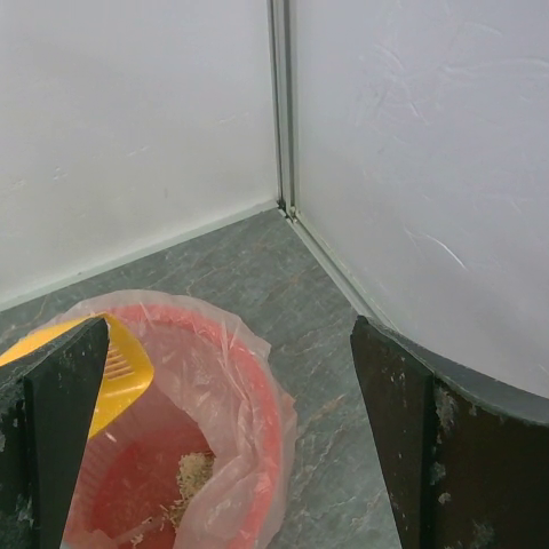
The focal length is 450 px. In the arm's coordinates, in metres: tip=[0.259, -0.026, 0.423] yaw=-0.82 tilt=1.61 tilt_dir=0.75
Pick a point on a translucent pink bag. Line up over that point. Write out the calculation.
Translucent pink bag: at (214, 399)
Where the gripper would land: (270, 497)
Error right in the image ≈ -0.048 m
Error up in the image ≈ 0.100 m
Image right, in the arm's axes = (cos(yaw), sin(yaw)) = (cos(-0.82), sin(-0.82)) = (0.682, -0.731)
Image up, in the arm's axes = (-sin(yaw), cos(yaw)) = (0.731, 0.682)
Move = error right × image right + error up × image up = -0.048 × (0.682, -0.731) + 0.100 × (0.731, 0.682) = (0.040, 0.103) m
Goal = tip + move = (0.259, -0.026) + (0.040, 0.103) = (0.299, 0.077) m
Length of the move = √(0.040² + 0.103²) = 0.110 m
Lined up before moving (within 0.02 m)? 0.110 ≥ 0.02, so no
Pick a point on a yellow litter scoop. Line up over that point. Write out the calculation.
Yellow litter scoop: at (127, 371)
Where the gripper would land: (270, 497)
Error right in the image ≈ -0.094 m
Error up in the image ≈ 0.078 m
Image right, in the arm's axes = (cos(yaw), sin(yaw)) = (cos(-0.82), sin(-0.82)) = (0.682, -0.731)
Image up, in the arm's axes = (-sin(yaw), cos(yaw)) = (0.731, 0.682)
Move = error right × image right + error up × image up = -0.094 × (0.682, -0.731) + 0.078 × (0.731, 0.682) = (-0.007, 0.122) m
Goal = tip + move = (0.259, -0.026) + (-0.007, 0.122) = (0.252, 0.096) m
Length of the move = √((-0.007)² + 0.122²) = 0.122 m
Lined up before moving (within 0.02 m)? 0.122 ≥ 0.02, so no
